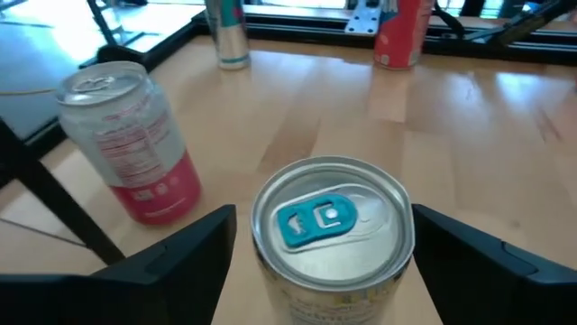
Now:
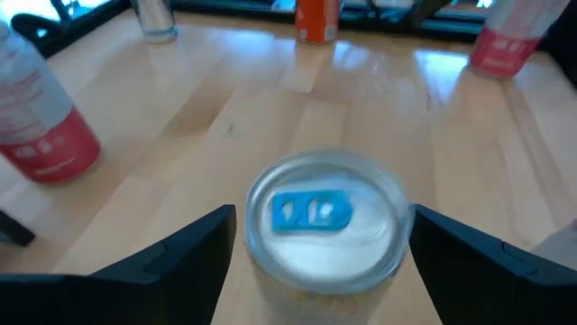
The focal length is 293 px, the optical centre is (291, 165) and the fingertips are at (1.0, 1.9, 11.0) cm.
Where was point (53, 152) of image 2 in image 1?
[168, 193]
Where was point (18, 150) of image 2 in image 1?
[138, 193]
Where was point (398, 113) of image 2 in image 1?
[510, 145]
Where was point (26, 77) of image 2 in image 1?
[157, 119]
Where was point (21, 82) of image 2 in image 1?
[152, 125]
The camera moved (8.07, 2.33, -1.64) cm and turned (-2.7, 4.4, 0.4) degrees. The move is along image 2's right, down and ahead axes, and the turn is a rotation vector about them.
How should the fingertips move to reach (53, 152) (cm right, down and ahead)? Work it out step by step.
In image 1: (168, 193)
Lens distortion: small
With the camera's turn undone = (168, 193) rotated by (2.7, -4.4, -0.4) degrees = (141, 181)
Disparity in x = 141 − 53 = 88 px
Pixels from centre = 141 − 291 = -150 px
Depth = (focal length × move right − pixels from centre × move ahead) ÷ disparity = (293 × 8.07 − (-150) × (-1.64)) ÷ 88 = (2364.51 − 246) ÷ 88 = 2118.51 ÷ 88 = 24.1 cm
Right of the camera ≈ -19.8 cm
Down from the camera ≈ -1.2 cm
From the fingertips = (right, down, depth) − fingertips = (-19.8, -1.2, 24.1) − (1.0, 1.9, 11.0) = (-20.8, -3.1, 13.1) cm
Is that point where the fingertips would close? no
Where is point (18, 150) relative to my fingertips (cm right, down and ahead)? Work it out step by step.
In image 1: (138, 193)
Lens distortion: small
With the camera's turn undone = (138, 193) rotated by (2.7, -4.4, -0.4) degrees = (109, 181)
Disparity in x = 109 − 18 = 91 px
Pixels from centre = 109 − 291 = -182 px
Depth = (focal length × move right − pixels from centre × move ahead) ÷ disparity = (293 × 8.07 − (-182) × (-1.64)) ÷ 91 = (2364.51 − 298.48) ÷ 91 = 2066.03 ÷ 91 = 22.7 cm
Right of the camera ≈ -21.4 cm
Down from the camera ≈ -1.2 cm
From the fingertips = (right, down, depth) − fingertips = (-21.4, -1.2, 22.7) − (1.0, 1.9, 11.0) = (-22.4, -3.1, 11.7) cm
Is that point where the fingertips would close? no
